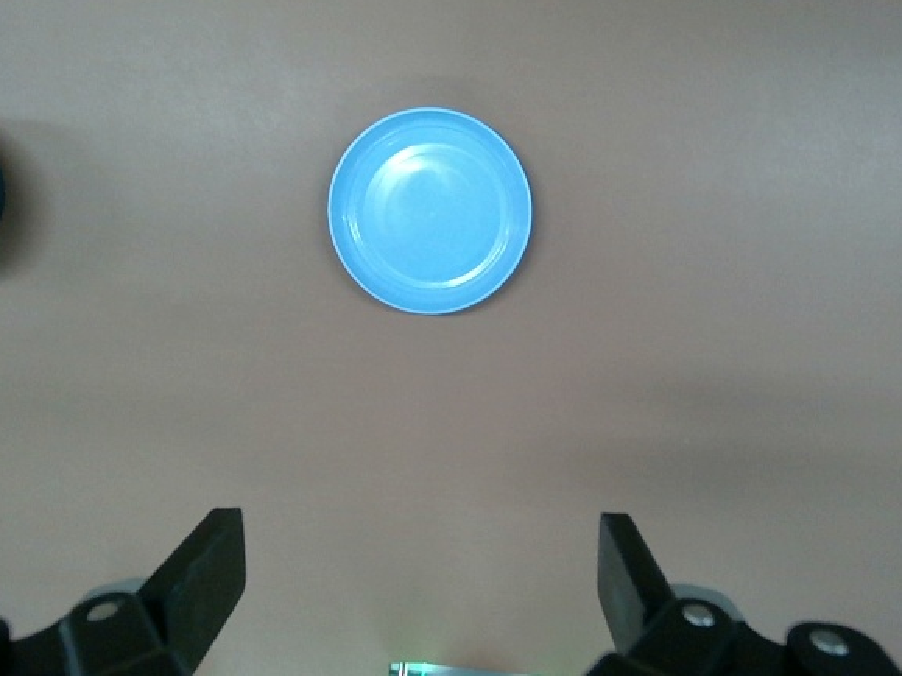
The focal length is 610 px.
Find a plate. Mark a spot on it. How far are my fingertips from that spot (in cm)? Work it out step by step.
Where the fingertips would meet: pixel (426, 524), depth ≈ 16.4 cm
Plate: pixel (429, 200), depth ≈ 59.7 cm
Ahead = object depth - fingertip depth = 59.7 - 16.4 = 43.3 cm
Right of the fingertips ≈ -2.6 cm
Down from the fingertips ≈ -16.3 cm
Distance = √(ahead² + right² + down²) = √(43.3² + (-2.6)² + (-16.3)²) = 46.3 cm
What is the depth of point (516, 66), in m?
0.583
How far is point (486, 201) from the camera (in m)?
0.592
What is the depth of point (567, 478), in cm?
64.4
